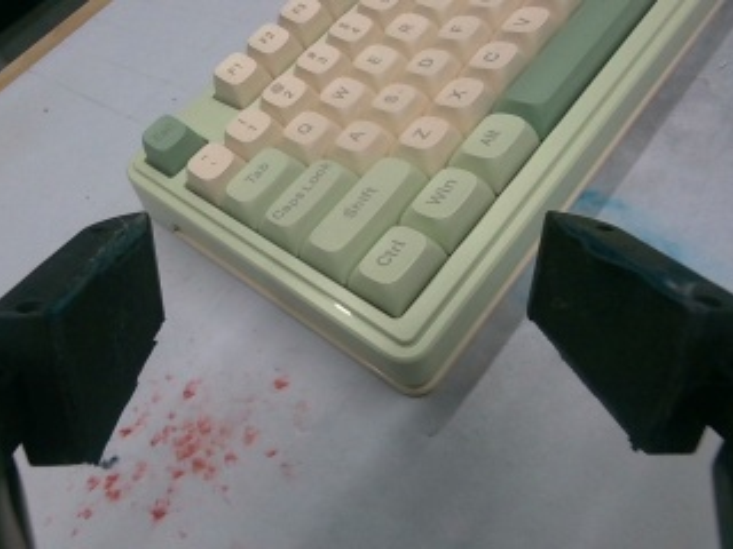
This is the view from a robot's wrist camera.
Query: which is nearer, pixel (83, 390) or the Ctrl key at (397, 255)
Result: pixel (83, 390)
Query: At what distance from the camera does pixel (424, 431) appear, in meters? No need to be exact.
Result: around 0.13 meters
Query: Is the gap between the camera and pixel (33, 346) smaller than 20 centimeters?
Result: yes
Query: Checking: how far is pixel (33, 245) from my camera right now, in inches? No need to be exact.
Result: around 9 inches
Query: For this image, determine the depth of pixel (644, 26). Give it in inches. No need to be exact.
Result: around 6 inches
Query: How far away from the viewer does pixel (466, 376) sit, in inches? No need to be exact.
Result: around 5 inches
